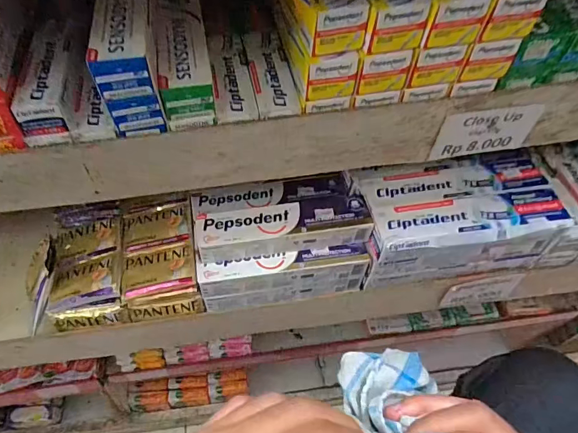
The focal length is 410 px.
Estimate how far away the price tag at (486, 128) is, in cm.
41.6
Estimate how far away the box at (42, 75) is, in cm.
38.9
